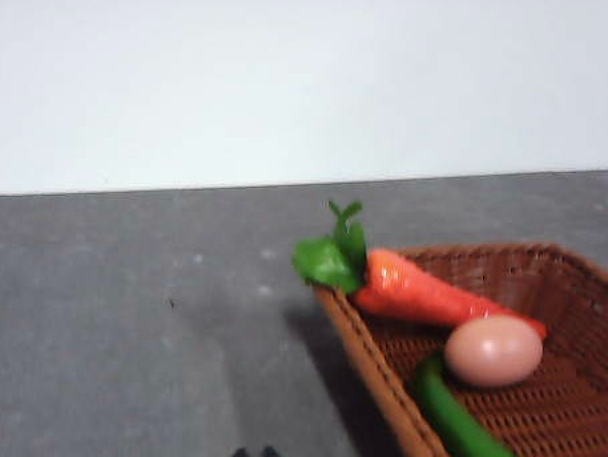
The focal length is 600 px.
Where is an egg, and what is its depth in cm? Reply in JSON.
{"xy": [492, 351], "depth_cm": 35.3}
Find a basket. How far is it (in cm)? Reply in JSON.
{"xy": [587, 421], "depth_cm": 35.2}
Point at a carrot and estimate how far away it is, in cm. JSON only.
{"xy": [383, 284], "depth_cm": 38.4}
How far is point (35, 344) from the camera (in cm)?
43.9
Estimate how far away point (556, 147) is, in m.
0.831
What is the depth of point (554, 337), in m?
0.423
